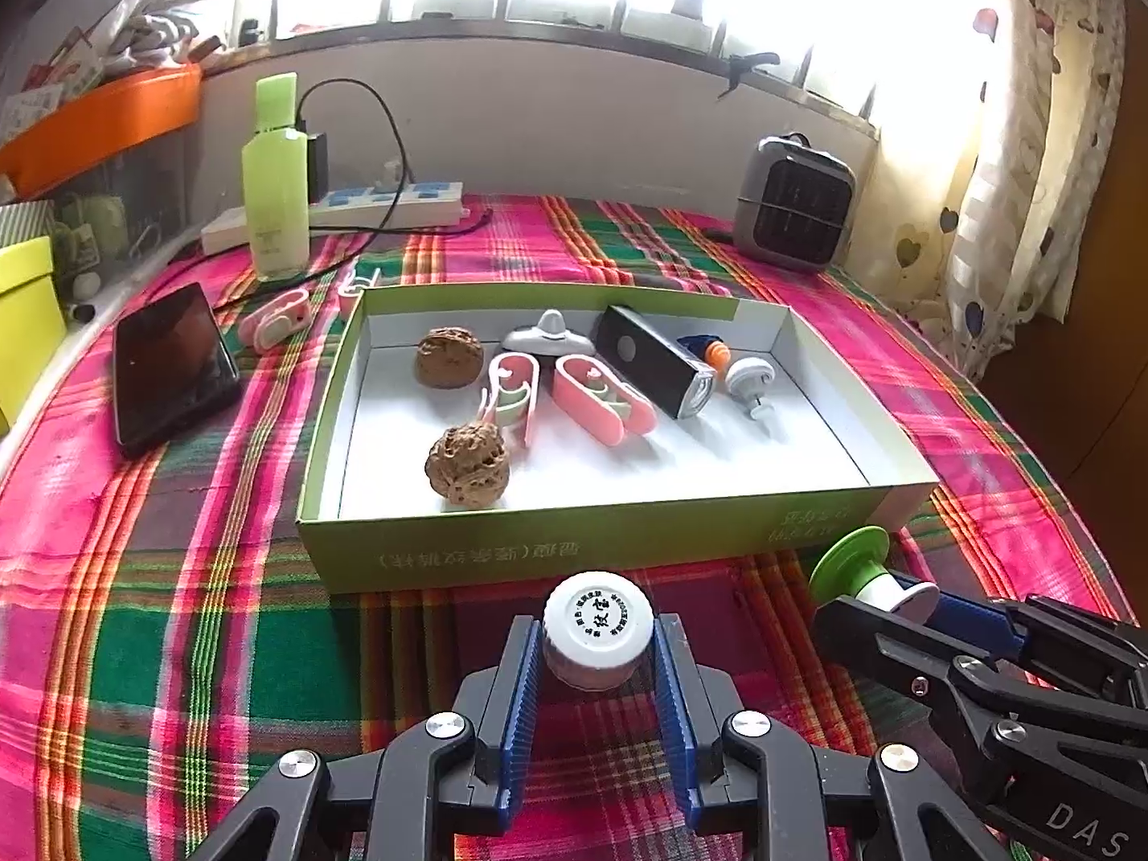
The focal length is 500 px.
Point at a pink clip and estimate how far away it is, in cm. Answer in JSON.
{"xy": [588, 391], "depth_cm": 20.3}
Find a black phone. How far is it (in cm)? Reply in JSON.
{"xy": [177, 372], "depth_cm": 18.5}
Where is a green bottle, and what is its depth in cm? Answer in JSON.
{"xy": [275, 158], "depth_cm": 22.0}
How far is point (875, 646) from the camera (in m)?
0.117
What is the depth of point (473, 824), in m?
0.064
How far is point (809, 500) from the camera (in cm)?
16.2
